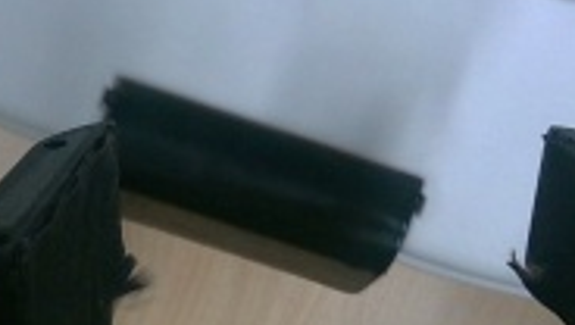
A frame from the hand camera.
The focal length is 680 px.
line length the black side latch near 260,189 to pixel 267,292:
0.169 m
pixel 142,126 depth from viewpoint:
0.143 m
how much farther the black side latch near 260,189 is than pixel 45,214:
0.069 m
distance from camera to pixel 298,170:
0.146 m
